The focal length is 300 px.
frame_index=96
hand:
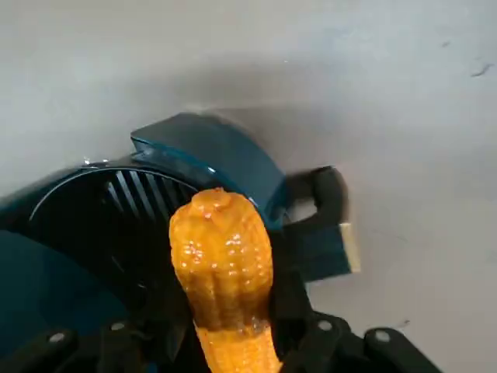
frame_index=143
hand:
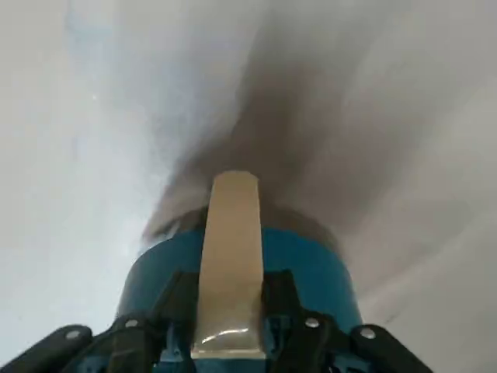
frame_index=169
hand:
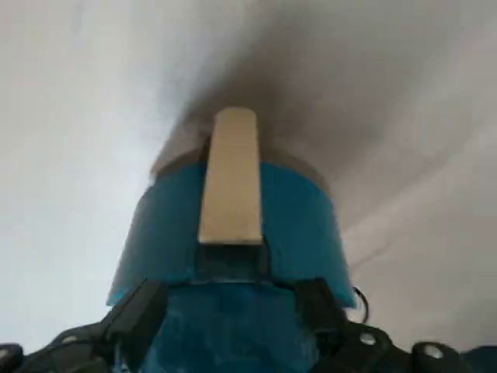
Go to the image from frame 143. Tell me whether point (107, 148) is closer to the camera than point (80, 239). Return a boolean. True
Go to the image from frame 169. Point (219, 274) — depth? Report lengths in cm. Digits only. 18.7
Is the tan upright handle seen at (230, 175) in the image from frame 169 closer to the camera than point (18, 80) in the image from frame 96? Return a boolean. True
